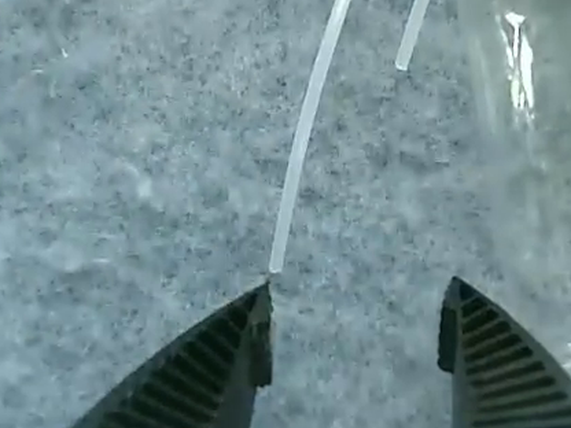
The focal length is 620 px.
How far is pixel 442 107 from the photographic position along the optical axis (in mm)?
136

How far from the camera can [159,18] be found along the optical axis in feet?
0.474

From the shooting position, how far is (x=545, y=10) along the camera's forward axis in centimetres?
13.5

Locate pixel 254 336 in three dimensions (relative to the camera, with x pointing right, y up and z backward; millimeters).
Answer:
(-6, -23, -117)

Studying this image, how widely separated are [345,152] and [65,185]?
64 millimetres

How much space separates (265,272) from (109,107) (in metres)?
0.052

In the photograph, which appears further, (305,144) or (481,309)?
(305,144)

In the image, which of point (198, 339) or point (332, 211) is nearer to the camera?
point (198, 339)

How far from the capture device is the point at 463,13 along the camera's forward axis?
0.137 metres

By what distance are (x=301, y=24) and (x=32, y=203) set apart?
7.4 centimetres

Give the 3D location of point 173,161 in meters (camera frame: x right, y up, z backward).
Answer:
(-0.025, 0.012, -0.141)

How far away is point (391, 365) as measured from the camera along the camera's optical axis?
0.133 meters

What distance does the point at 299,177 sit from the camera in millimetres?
138

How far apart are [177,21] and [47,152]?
0.043 m

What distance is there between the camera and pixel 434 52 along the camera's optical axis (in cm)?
13.7

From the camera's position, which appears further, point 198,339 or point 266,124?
point 266,124

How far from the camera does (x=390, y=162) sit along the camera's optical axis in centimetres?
13.6

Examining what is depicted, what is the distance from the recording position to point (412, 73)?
0.449 feet

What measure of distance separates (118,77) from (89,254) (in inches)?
1.62

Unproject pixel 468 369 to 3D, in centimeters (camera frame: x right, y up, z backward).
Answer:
(3.0, -2.6, -10.1)

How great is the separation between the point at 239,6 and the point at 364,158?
1.79 inches
